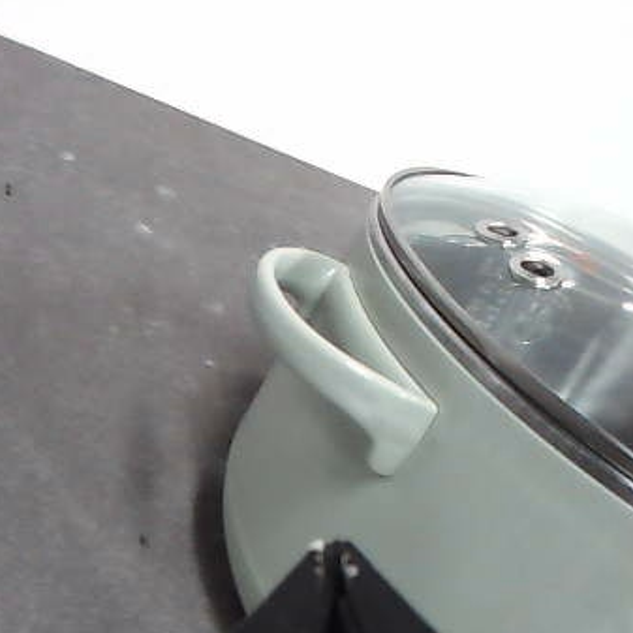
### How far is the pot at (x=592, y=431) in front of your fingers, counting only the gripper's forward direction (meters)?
0.06 metres.

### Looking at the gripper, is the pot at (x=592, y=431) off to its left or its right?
Right.

